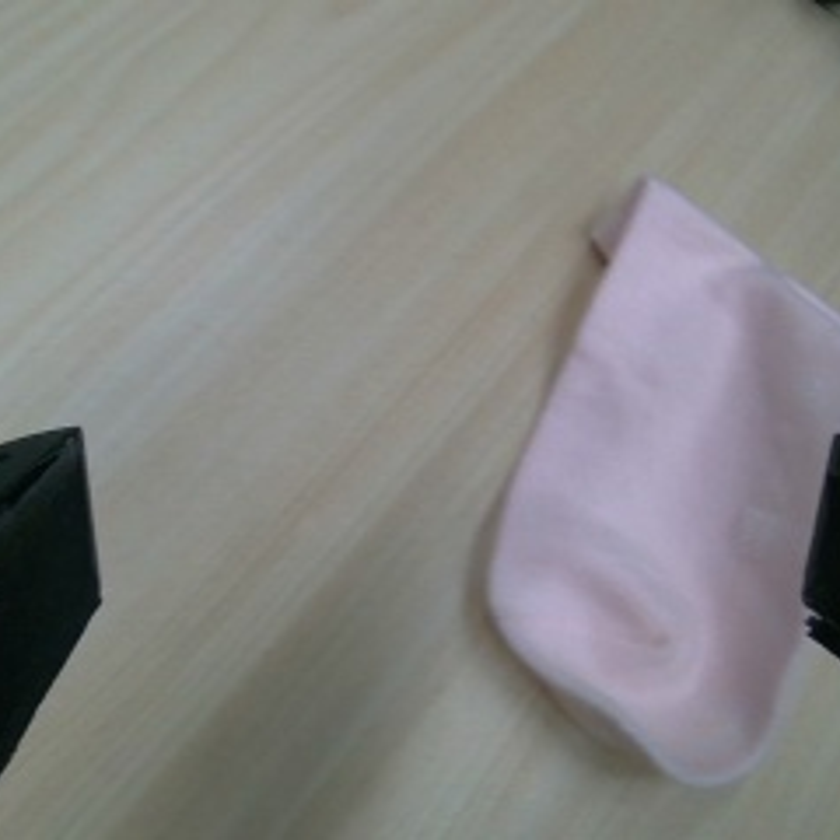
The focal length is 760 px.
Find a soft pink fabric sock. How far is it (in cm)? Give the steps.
Position in the image: (719, 372)
Edges: (588, 727), (770, 272)
Size in the image = √((770 - 588)² + (727 - 272)²) = 490 px
Real size ≈ 12.3 cm
Depth = focal length · real size / size in the image = 760 · 12.3 / 490 = 19.1 cm
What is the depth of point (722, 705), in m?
0.180
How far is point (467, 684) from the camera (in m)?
0.172
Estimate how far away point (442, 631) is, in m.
0.175
